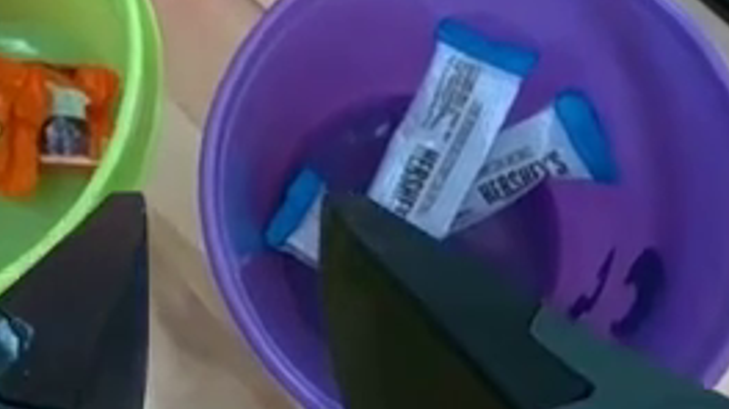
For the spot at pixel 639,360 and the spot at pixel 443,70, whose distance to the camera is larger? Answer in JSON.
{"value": "spot at pixel 443,70"}
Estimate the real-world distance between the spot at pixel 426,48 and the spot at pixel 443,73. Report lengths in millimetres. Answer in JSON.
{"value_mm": 16}
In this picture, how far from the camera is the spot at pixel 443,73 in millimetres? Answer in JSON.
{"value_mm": 315}
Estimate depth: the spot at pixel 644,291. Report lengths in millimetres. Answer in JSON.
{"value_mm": 300}
